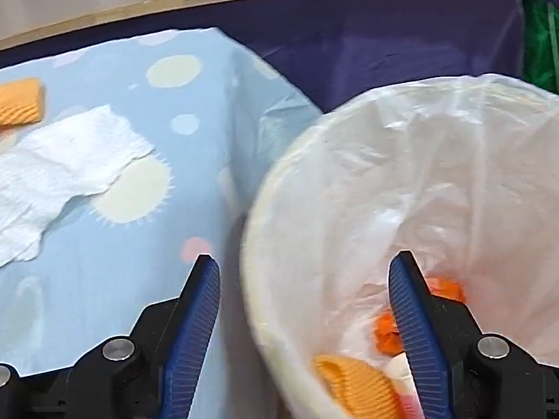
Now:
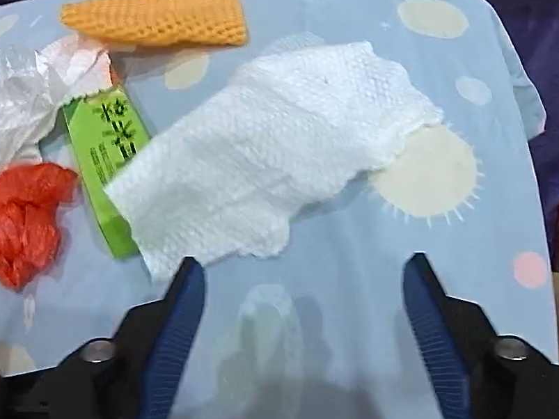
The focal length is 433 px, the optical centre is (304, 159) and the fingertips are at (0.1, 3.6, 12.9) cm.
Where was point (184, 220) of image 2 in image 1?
out of view
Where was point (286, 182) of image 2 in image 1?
[31, 210]
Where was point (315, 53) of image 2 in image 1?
[71, 120]
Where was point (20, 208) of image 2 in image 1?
out of view
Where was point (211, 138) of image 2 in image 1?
out of view
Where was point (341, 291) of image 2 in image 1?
[72, 276]
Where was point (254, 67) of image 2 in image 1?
[28, 138]
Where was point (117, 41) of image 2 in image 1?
out of view
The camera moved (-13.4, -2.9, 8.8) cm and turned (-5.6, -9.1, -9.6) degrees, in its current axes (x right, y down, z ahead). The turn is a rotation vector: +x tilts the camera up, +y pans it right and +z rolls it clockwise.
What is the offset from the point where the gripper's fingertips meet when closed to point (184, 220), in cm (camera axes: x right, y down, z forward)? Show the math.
In image 1: out of view, so can't triangulate
Depth ≈ 17.5 cm
Right of the camera ≈ -5.0 cm
Down from the camera ≈ 2.5 cm
From the fingertips = (right, down, depth) - fingertips = (-5.0, 2.5, 17.5) - (0.1, 3.6, 12.9) = (-5.1, -1.1, 4.6) cm
Between the fingers? no
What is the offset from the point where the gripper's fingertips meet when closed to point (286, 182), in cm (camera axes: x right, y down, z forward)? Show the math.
In image 1: (31, 210)
Lens distortion: too large to triangulate
Depth ≈ 18.3 cm
Right of the camera = (x - centre x) · depth / focal length = (286 - 304) · 18.3 / 433 = -0.8 cm
Down from the camera = (y - centre y) · depth / focal length = (182 - 159) · 18.3 / 433 = 1.0 cm
From the fingertips = (right, down, depth) - fingertips = (-0.8, 1.0, 18.3) - (0.1, 3.6, 12.9) = (-0.9, -2.6, 5.4) cm
Between the fingers? no
